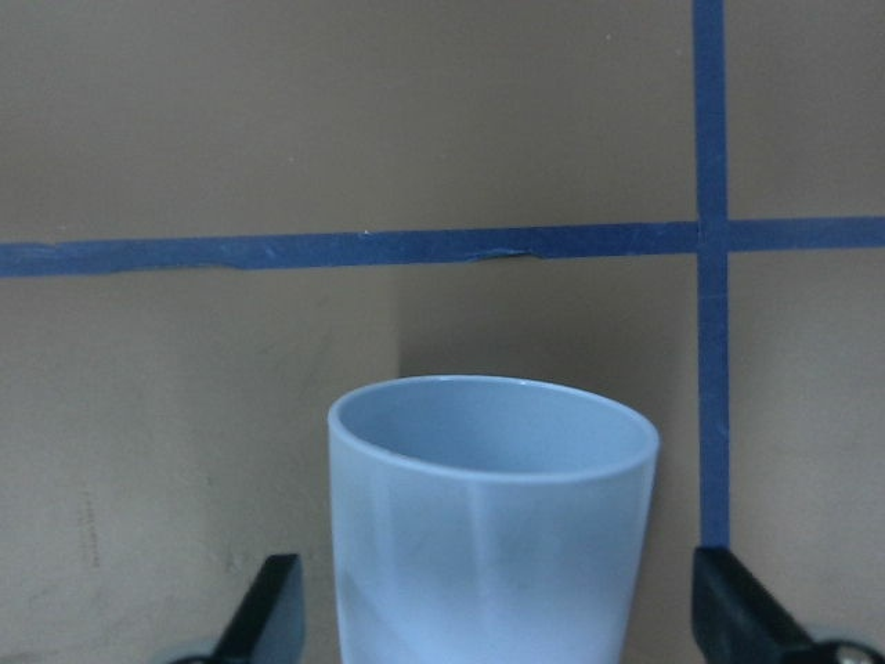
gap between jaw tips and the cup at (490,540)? 20 millimetres.
